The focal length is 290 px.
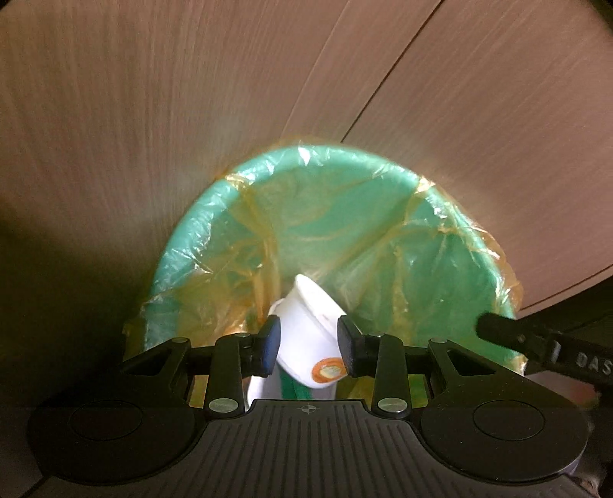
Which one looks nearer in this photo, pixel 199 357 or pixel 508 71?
pixel 199 357

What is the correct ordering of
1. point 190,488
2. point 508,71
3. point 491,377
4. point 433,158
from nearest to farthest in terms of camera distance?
point 190,488
point 491,377
point 508,71
point 433,158

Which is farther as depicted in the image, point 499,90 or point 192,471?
point 499,90

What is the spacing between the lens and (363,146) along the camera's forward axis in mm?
259

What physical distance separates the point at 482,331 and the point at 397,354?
7.89 inches

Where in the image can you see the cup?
(307, 330)

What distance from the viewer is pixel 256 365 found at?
0.322 ft

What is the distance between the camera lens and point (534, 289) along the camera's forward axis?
0.302 metres

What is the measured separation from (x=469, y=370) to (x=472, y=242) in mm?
202

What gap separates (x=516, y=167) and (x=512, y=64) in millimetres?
100

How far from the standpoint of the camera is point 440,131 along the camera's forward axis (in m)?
0.215

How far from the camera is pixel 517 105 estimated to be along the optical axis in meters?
0.161

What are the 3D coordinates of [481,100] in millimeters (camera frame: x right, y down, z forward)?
(140, -123, 176)

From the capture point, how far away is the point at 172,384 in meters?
0.068

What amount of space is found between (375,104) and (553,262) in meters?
0.285

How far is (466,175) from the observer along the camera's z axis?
9.35 inches

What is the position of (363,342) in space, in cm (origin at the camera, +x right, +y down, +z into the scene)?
(2.2, 3.5, 10.8)

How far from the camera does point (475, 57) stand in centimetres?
15.0
